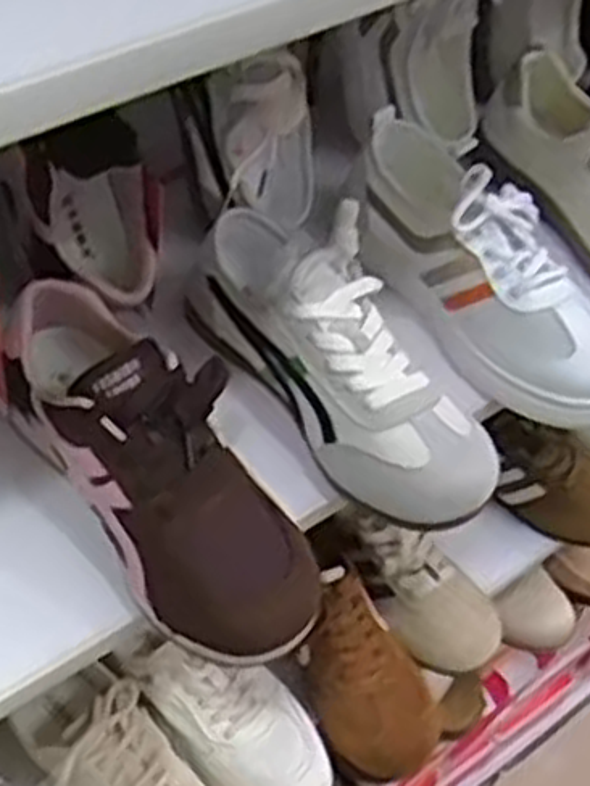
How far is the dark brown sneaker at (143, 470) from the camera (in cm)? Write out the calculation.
Edges: (43, 279), (292, 651)
True size parallel to the image plane ≈ 23.3 cm
Size in the image = √((292 − 43)² + (651 − 279)²) = 448 px
Focal length ≈ 1120 px
Distance = focal length × true size / size in the image = 1120 × 23.3 / 448 = 58.2 cm
